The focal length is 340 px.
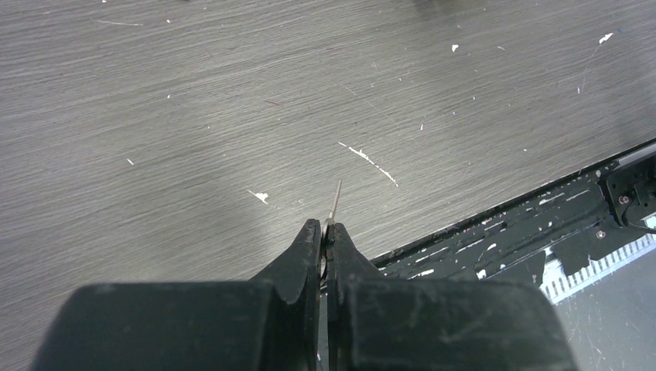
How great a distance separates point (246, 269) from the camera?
32.0cm

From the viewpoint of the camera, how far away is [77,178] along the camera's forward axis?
0.290 metres

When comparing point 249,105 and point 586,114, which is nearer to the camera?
point 249,105

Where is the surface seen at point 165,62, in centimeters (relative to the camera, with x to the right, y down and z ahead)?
(-15.2, -11.7, 31.1)

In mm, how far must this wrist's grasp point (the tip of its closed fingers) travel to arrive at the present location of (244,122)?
209

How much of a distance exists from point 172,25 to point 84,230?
20.4 cm

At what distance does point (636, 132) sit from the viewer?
444mm

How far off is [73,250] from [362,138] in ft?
0.939

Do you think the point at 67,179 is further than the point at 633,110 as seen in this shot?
No

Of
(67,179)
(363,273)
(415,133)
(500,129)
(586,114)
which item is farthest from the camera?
(586,114)

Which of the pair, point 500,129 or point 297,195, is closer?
point 297,195

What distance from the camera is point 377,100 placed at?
0.359 metres

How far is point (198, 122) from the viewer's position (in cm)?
31.6

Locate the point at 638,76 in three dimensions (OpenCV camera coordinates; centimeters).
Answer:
(42.2, -15.2, 44.9)

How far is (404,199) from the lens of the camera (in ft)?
1.185

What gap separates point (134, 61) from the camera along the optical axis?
305 millimetres

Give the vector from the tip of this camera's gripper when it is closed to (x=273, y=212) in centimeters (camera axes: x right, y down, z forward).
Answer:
(-5.1, 0.7, 17.9)

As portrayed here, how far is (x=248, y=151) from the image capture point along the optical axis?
326 millimetres

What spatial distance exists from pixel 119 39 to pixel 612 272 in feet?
2.022

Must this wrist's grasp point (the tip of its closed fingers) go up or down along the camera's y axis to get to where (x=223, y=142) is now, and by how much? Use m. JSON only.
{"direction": "up", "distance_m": 0.061}

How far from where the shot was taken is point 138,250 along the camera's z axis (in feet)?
0.981

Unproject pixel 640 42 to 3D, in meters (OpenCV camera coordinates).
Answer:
(0.428, -0.199, 0.453)

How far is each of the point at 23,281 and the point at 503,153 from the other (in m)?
0.494

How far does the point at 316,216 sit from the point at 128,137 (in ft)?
0.618

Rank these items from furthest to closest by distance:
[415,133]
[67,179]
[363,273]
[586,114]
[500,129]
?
1. [586,114]
2. [500,129]
3. [415,133]
4. [67,179]
5. [363,273]

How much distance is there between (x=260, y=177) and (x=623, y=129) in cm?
47.7

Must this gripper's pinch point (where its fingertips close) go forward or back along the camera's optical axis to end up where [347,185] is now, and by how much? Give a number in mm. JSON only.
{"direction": "forward", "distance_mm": 198}
